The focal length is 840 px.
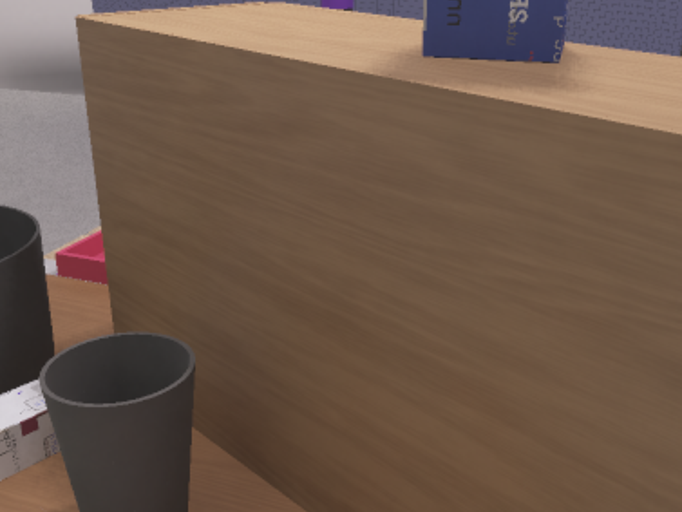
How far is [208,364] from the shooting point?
23.46 inches

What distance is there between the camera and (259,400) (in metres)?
0.556

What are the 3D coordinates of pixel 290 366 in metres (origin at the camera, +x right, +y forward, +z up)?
(-0.031, 0.518, -0.068)

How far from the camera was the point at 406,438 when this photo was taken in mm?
450

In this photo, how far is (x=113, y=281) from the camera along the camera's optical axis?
68.0 centimetres

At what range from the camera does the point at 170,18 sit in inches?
23.65

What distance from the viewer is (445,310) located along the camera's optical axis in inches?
15.80

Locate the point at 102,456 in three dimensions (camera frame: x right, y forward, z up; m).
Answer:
(-0.132, 0.474, -0.112)

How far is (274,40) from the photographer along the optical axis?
50.2 cm

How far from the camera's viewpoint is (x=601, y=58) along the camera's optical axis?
1.457ft

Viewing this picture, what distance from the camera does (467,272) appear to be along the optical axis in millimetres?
384
